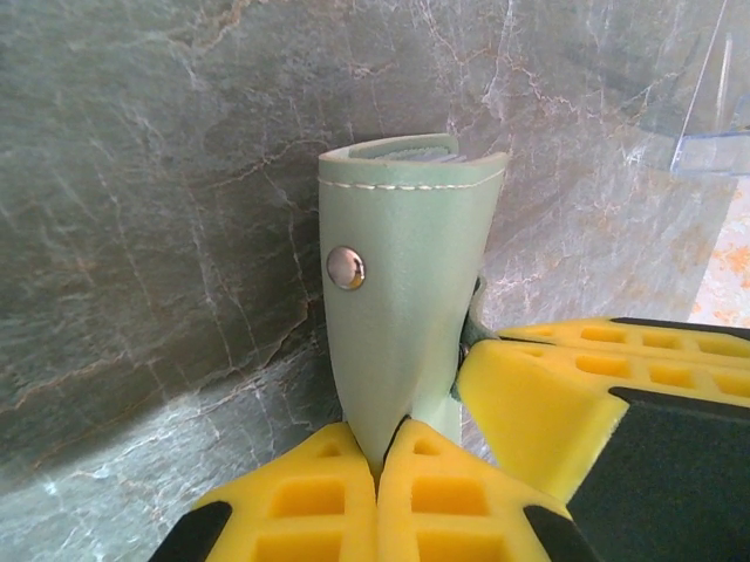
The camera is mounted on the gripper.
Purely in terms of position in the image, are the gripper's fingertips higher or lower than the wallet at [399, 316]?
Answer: Lower.
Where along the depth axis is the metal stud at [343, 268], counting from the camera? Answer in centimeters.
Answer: Around 7.1 centimetres.
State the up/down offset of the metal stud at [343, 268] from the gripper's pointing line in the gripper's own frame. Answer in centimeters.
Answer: Up by 4.3 centimetres.
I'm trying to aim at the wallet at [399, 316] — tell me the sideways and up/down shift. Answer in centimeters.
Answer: Right by 0.4 centimetres; up by 3.4 centimetres.
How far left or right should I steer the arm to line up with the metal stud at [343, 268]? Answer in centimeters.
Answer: Left by 0.5 centimetres.
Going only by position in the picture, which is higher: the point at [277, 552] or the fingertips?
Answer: The fingertips.
